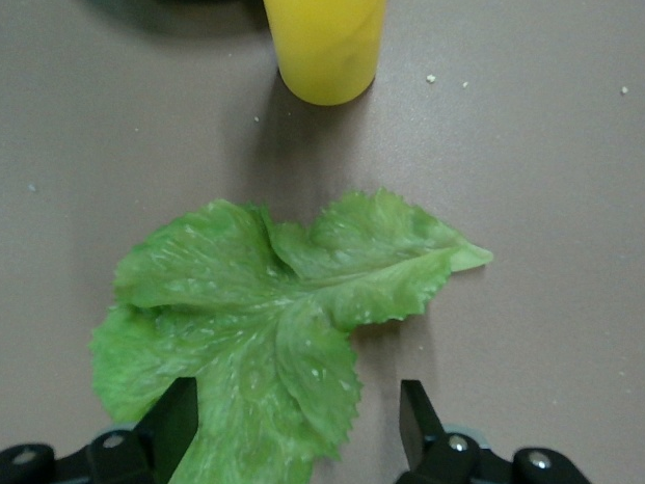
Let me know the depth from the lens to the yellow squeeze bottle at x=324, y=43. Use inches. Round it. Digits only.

6

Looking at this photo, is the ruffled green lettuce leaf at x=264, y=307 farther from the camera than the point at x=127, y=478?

Yes

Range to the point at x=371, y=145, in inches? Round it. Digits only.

7

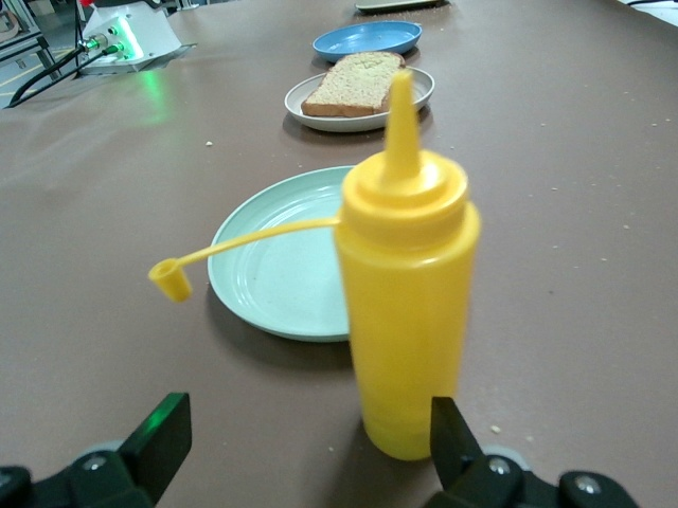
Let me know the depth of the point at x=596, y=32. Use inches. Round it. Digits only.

27

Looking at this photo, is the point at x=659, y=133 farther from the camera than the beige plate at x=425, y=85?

No

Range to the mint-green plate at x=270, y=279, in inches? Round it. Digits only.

12

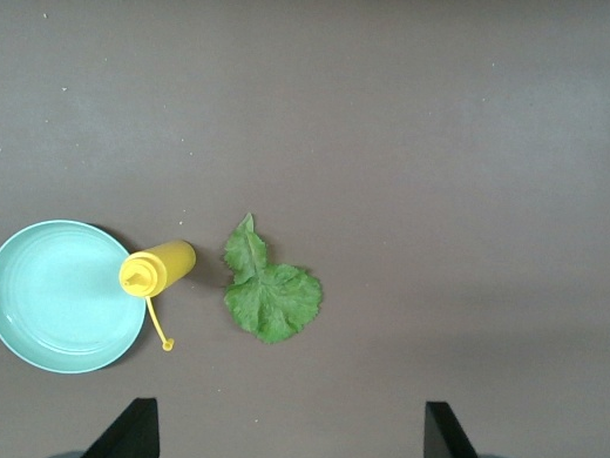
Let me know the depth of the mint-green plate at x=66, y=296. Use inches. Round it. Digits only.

24

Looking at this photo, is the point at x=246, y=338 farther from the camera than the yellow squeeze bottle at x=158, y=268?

Yes

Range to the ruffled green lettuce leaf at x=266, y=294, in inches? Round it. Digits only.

23

